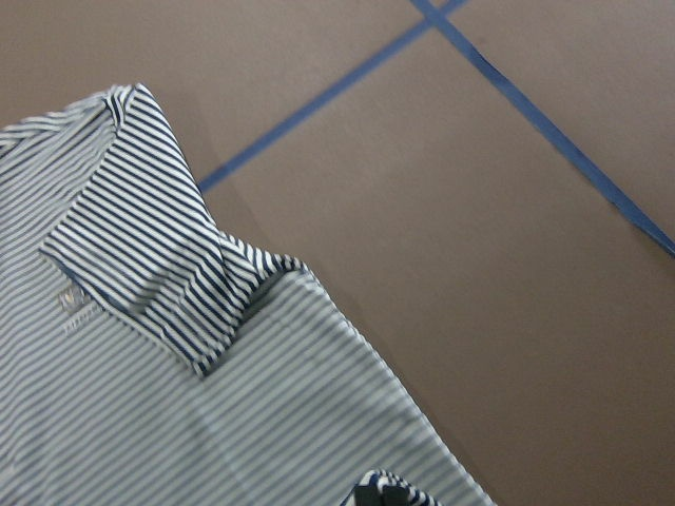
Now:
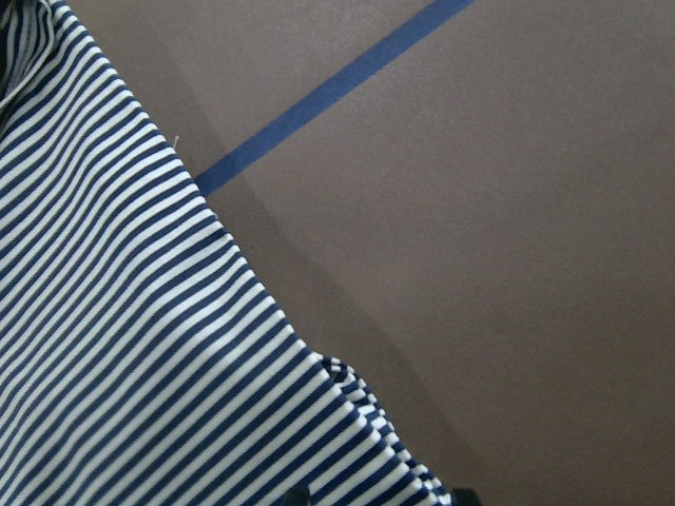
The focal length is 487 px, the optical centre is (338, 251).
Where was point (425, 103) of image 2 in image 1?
[347, 126]
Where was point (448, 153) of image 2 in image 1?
[359, 151]
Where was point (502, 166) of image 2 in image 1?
[387, 157]
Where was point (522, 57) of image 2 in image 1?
[398, 101]
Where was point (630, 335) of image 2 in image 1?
[450, 238]
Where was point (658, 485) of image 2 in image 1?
[464, 310]
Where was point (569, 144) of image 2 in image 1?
[420, 145]
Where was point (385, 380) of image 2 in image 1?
[325, 270]
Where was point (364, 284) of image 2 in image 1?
[314, 221]
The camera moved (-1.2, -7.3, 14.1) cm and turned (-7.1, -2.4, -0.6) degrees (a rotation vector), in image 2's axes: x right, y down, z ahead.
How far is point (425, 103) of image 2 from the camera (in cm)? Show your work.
Same point in image 1: (347, 126)
Lens distortion: small
Without the rotation = (347, 126) rotated by (7.1, 2.4, 0.6) degrees = (370, 59)
Shift in x = 370 - 425 = -55 px
Pixels from centre = 370 - 338 = 32 px
Depth = (focal length * move right - pixels from centre * move ahead) / shift = (487 * (-1.2) - 32 * 14.1) / (-55) = (-584.4 - 451.2) / (-55) = -1035.6 / (-55) = 18.8 cm
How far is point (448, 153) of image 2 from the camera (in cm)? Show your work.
Same point in image 1: (359, 151)
Lens distortion: small
Without the rotation = (359, 151) rotated by (7.1, 2.4, 0.6) degrees = (382, 86)
Shift in y = 86 - 153 = -67 px
Pixels from centre = 86 - 251 = -165 px
Depth = (focal length * move down - pixels from centre * move ahead) / shift = (487 * (-7.3) - (-165) * 14.1) / (-67) = (-3555.1 - (-2326.5)) / (-67) = -1228.6 / (-67) = 18.3 cm
